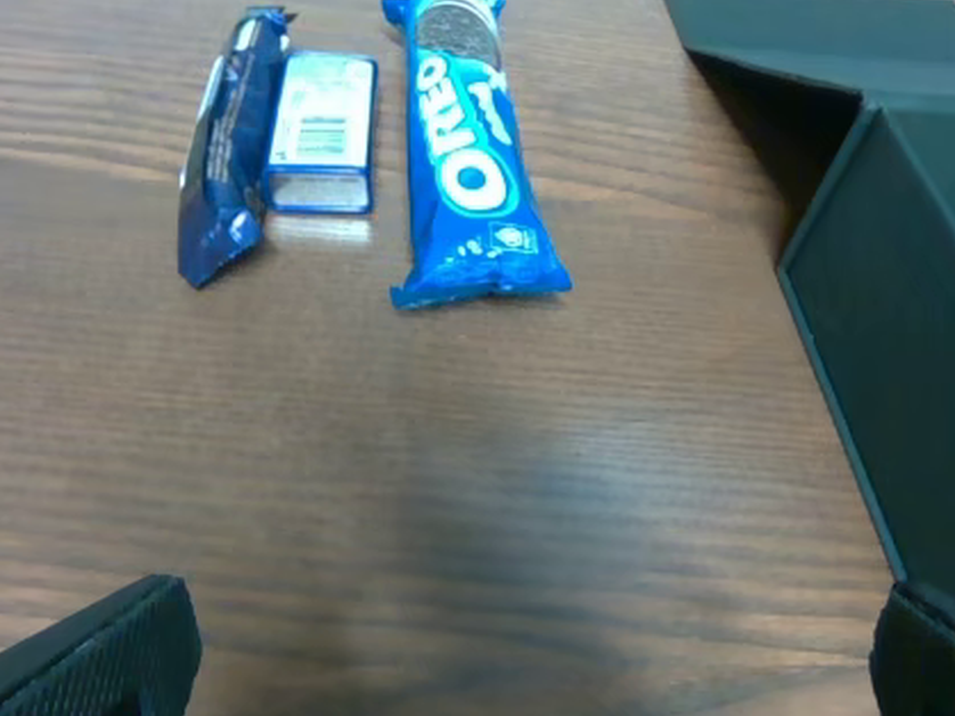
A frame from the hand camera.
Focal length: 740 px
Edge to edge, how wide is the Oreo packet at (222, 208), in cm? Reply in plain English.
The true width of the Oreo packet at (222, 208) is 2.5cm.
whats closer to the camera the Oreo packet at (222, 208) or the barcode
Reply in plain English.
Depth-wise, of the Oreo packet at (222, 208) and the barcode, the nearer is the Oreo packet.
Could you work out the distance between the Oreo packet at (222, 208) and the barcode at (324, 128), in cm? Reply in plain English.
The vector from the Oreo packet at (222, 208) to the barcode at (324, 128) has a length of 5.9cm.
